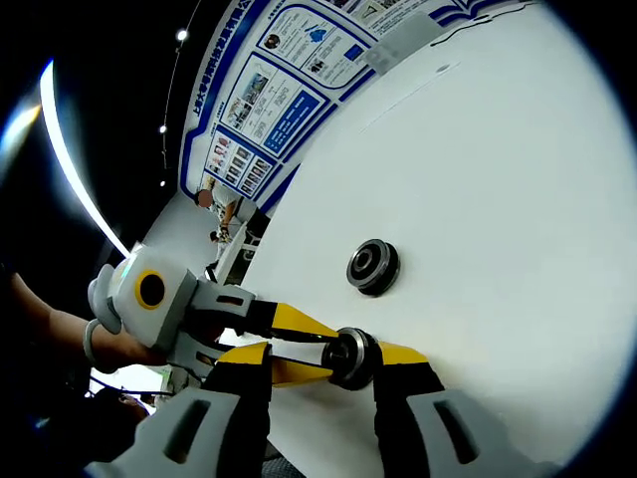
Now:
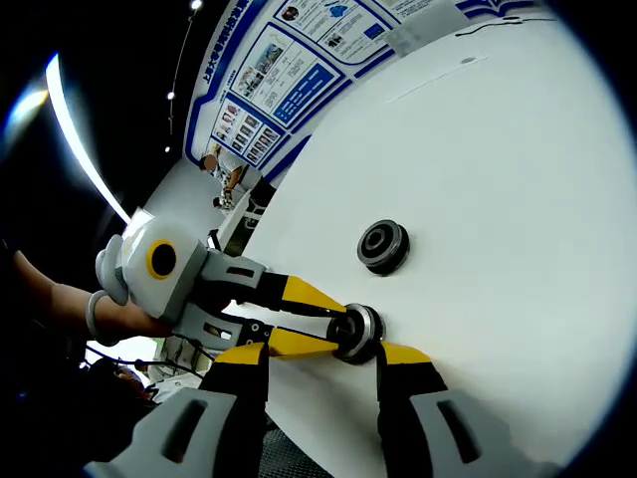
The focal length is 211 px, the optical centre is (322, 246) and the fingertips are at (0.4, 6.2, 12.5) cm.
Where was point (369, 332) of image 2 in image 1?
[363, 355]
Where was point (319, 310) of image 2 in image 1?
[311, 336]
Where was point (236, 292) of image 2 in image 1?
[227, 320]
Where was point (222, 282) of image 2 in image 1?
[212, 311]
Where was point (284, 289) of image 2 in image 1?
[273, 316]
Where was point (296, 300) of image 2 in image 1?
[286, 327]
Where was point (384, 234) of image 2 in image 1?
[372, 254]
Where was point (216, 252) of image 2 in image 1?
[206, 281]
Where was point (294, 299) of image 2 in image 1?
[284, 326]
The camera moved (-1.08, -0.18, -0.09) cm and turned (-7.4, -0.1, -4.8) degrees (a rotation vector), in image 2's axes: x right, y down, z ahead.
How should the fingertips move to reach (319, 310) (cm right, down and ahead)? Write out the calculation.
Match in image 1: (311, 336)
Lens distortion: too large to triangulate
Depth by eye ≈ 14.2 cm
Right of the camera = (x - centre x) * depth / focal length = (319 - 322) * 14.2 / 211 = -0.2 cm
Down from the camera = (y - centre y) * depth / focal length = (310 - 246) * 14.2 / 211 = 4.3 cm
From the fingertips = (right, down, depth) - fingertips = (-0.2, 4.3, 14.2) - (0.4, 6.2, 12.5) = (-0.6, -1.9, 1.7) cm
Between the fingers? no
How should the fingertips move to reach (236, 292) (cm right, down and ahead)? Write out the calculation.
Match in image 1: (227, 320)
Lens distortion: too large to triangulate
Depth by eye ≈ 15.7 cm
Right of the camera ≈ -6.9 cm
Down from the camera ≈ 3.7 cm
From the fingertips = (right, down, depth) - fingertips = (-6.9, 3.7, 15.7) - (0.4, 6.2, 12.5) = (-7.3, -2.5, 3.2) cm
Between the fingers? no
